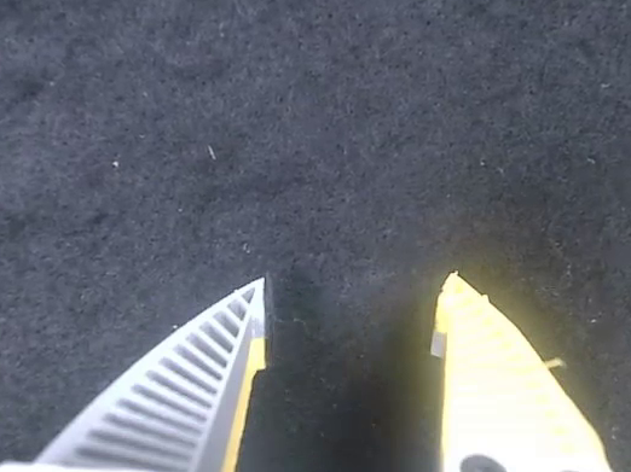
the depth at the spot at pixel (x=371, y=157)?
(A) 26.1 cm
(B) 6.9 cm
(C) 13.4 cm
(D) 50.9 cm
(C) 13.4 cm
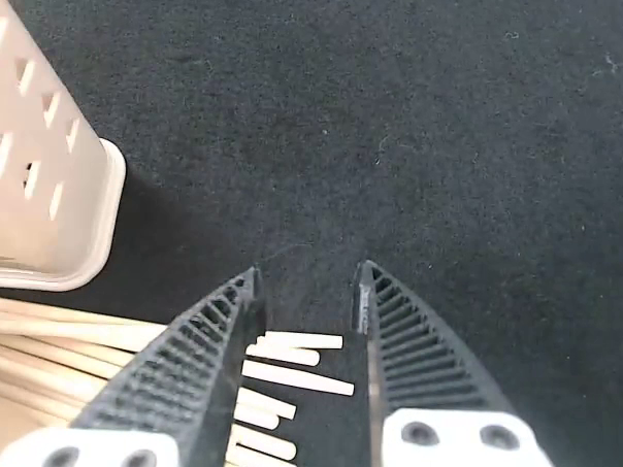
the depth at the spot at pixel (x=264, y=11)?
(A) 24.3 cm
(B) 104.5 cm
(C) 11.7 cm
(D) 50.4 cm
(A) 24.3 cm
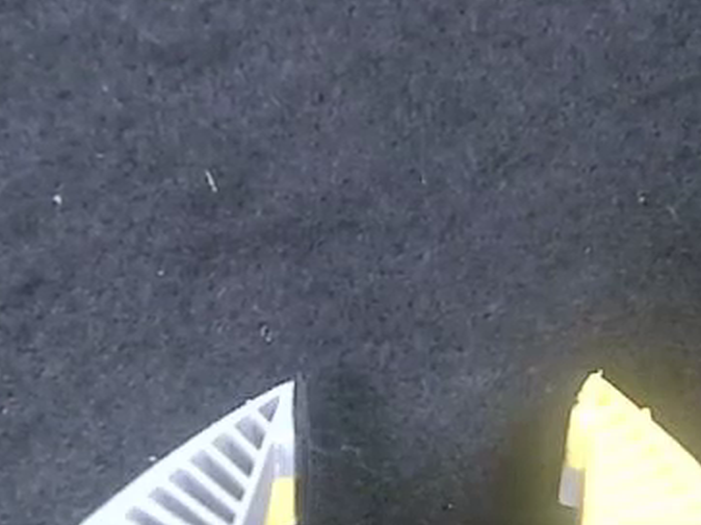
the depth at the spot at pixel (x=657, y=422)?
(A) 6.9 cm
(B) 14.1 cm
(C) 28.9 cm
(B) 14.1 cm
